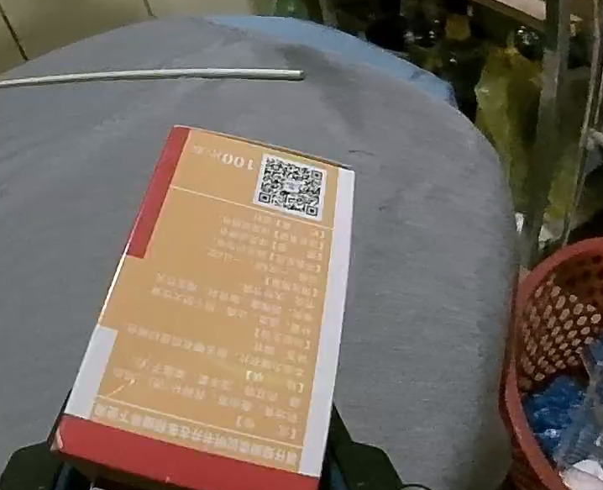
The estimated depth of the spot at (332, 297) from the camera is 10.0 centimetres.
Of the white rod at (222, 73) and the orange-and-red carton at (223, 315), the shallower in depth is the orange-and-red carton.
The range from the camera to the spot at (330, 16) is 109.7 centimetres.
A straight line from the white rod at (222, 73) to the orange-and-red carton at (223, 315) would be 45.3 centimetres long.
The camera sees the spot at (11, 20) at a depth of 126.3 centimetres.
